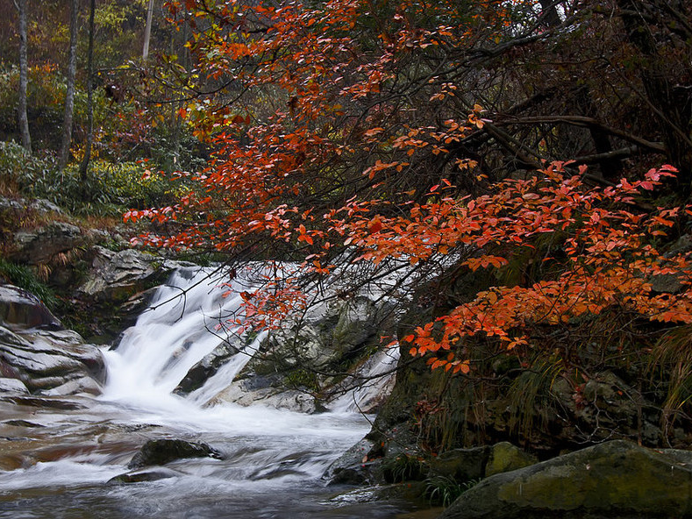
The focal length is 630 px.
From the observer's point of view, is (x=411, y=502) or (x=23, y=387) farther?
(x=23, y=387)

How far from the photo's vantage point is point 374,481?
5.40 metres

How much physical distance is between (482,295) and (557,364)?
2.97 ft

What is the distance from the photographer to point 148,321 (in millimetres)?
13332

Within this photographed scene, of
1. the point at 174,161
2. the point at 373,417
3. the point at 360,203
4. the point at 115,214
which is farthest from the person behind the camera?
the point at 174,161

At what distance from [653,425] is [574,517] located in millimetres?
1108

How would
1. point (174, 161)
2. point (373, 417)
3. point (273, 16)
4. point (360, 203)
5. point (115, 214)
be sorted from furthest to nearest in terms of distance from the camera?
point (174, 161) → point (115, 214) → point (373, 417) → point (273, 16) → point (360, 203)

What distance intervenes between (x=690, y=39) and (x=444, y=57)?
182 centimetres

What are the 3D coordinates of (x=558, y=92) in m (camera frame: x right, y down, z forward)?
(2.06, -1.62, 6.04)

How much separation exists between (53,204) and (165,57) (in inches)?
470

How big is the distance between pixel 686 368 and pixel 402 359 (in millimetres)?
2947

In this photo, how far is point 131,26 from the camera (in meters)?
26.7

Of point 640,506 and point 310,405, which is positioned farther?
point 310,405

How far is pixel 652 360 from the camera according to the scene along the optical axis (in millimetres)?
4240

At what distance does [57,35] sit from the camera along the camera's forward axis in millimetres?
22746

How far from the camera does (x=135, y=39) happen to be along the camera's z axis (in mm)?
24943

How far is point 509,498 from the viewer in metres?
3.60

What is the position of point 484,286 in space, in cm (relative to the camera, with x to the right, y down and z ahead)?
(135, 26, 606)

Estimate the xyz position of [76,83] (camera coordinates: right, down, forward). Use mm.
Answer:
(-9239, -6039, 21795)

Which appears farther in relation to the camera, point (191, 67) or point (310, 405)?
point (191, 67)

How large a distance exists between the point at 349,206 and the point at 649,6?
2.73m

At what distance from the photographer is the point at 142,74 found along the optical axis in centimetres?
486

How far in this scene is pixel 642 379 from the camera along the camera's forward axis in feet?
14.0
